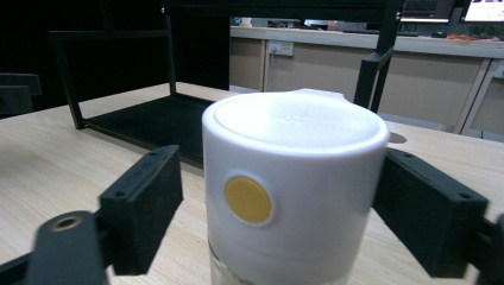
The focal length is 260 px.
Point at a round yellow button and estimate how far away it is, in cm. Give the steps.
Location: (247, 198)
Endpoints: (228, 181), (265, 218)
Apparent size = sqrt((265 - 228)^2 + (218 - 181)^2) = 52 px
Physical size: about 1.4 cm
Distance from the camera = focal length * physical size / apparent size = 260 * 1.4 / 52 = 7.0 cm
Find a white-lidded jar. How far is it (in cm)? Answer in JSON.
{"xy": [295, 144], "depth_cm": 6.3}
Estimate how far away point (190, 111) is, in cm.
45.2
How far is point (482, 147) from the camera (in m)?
0.383
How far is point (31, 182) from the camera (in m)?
0.265
